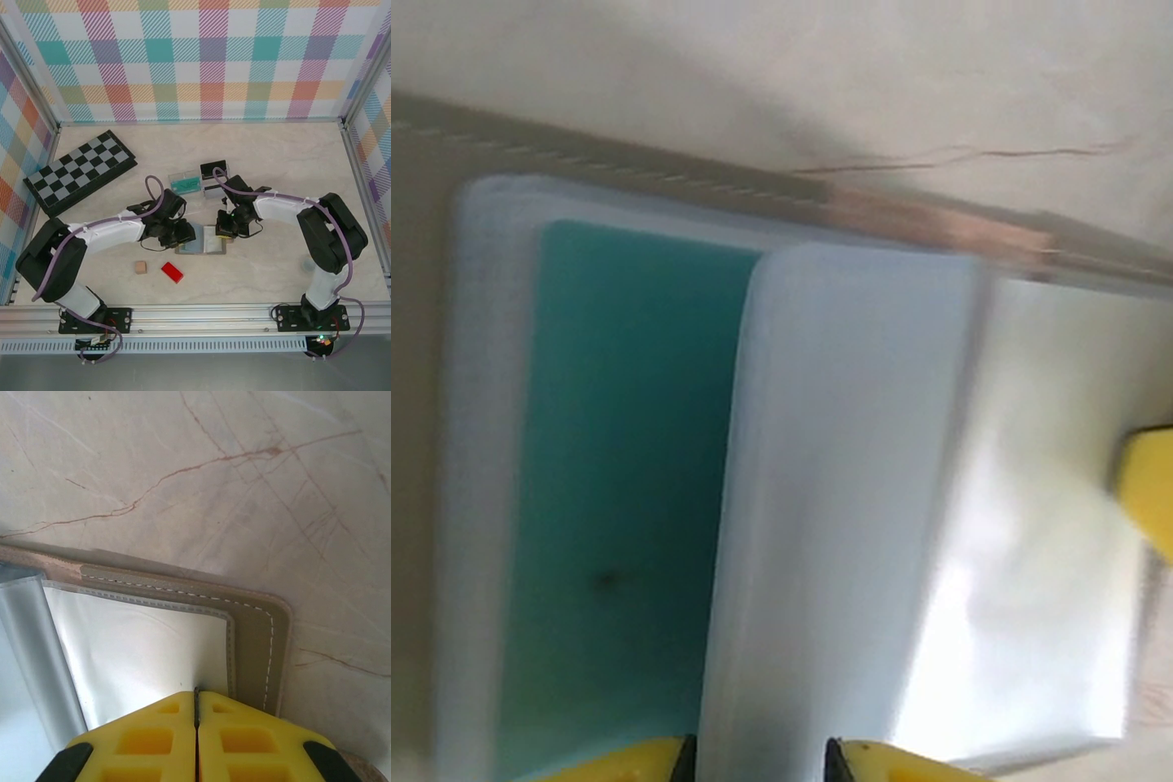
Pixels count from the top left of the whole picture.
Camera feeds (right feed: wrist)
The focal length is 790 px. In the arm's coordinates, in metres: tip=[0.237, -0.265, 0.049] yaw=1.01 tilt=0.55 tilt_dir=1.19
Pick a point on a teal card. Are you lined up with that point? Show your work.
Teal card: at (619, 500)
Going straight down, the gripper lands at: (737, 748)
Gap right in the picture: about -0.003 m
Gap up in the picture: about 0.026 m
Picture right, in the arm's axes = (cos(yaw), sin(yaw)) = (cos(1.01), sin(1.01)) = (0.532, 0.847)
Picture up, in the arm's axes = (-sin(yaw), cos(yaw)) = (-0.847, 0.532)
Move = gap right * picture right + gap up * picture up = -0.003 * (0.532, 0.847) + 0.026 * (-0.847, 0.532) = (-0.024, 0.011) m
New position = tip + move = (0.237, -0.265) + (-0.024, 0.011) = (0.213, -0.254) m
Distance to move = sqrt((-0.024)^2 + 0.011^2) = 0.026 m
Lined up (within 0.02 m)? 0.026 >= 0.02, so no
